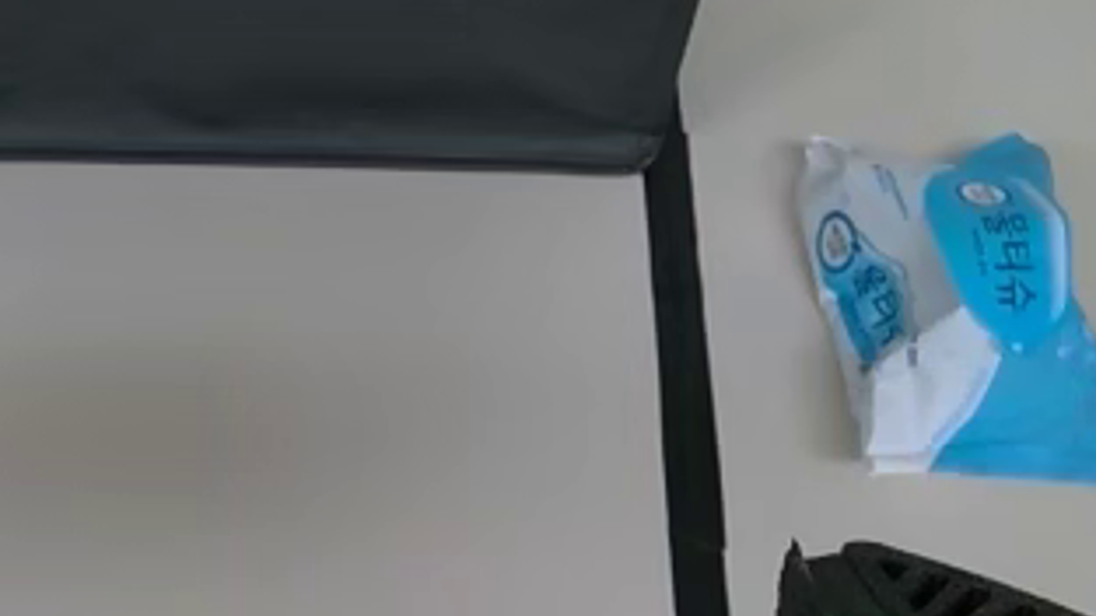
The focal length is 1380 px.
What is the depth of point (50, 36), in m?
0.481
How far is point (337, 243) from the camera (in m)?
0.518
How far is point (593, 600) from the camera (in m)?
0.460
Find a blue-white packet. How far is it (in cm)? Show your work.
Position in the image: (978, 376)
Edges: (837, 348), (1070, 281)
Size in pixels = √((1070 - 837)² + (348 - 281)²) = 242 px
Actual size ≈ 7.9 cm
Distance from the camera = focal length × actual size / size in pixels = 1380 × 7.9 / 242 = 45.0 cm
